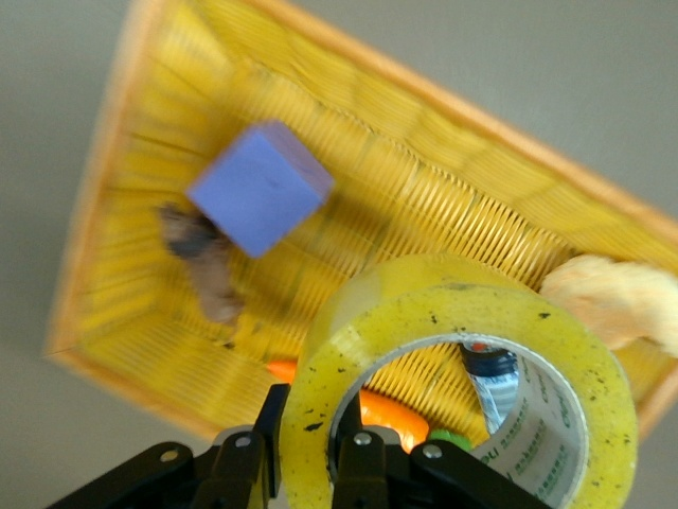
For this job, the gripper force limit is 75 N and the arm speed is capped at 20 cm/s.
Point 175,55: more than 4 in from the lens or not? Yes.
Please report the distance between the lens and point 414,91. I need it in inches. 9 in.
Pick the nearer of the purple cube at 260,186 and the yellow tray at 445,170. The purple cube.
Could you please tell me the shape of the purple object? It is shaped like a cube.
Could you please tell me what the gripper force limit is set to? 75 N
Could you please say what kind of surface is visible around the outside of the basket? A plain grey surface.
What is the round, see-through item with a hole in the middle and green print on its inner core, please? It is a roll of clear packing tape.
